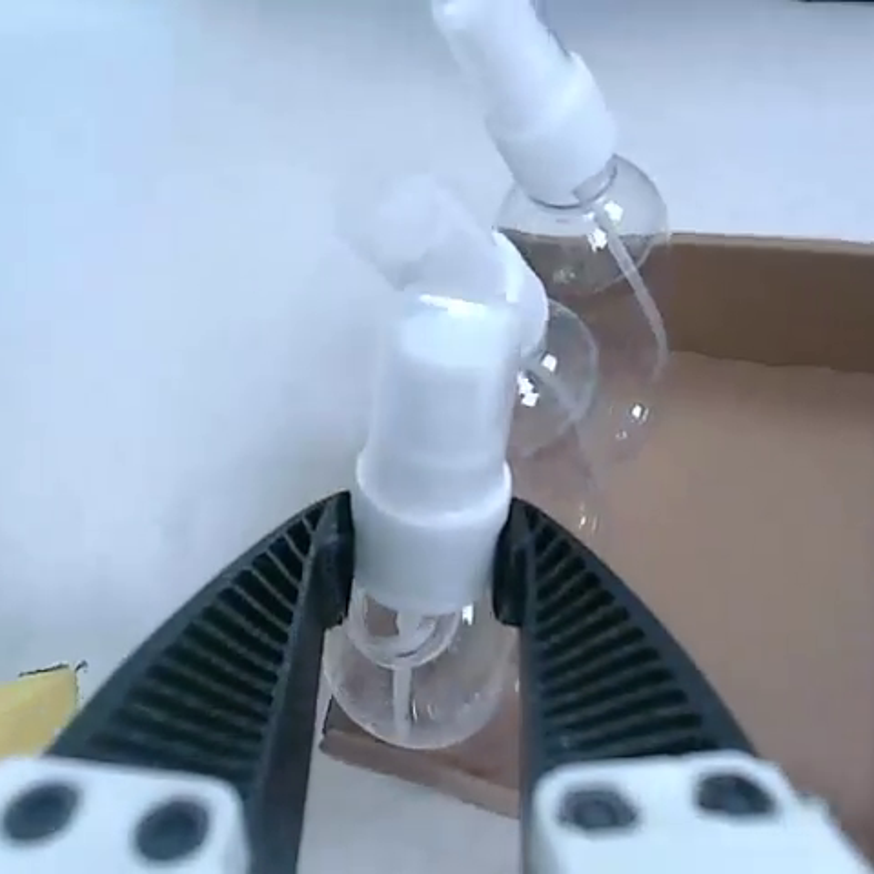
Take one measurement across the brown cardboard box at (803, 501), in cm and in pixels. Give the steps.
Physical span ≈ 13.8 cm
Edge pixels: (803, 243), (803, 787)
Apparent span = 787 − 243 = 544 px
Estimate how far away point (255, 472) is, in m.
0.293
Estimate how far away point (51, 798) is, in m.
0.075
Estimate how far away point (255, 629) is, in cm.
10.6
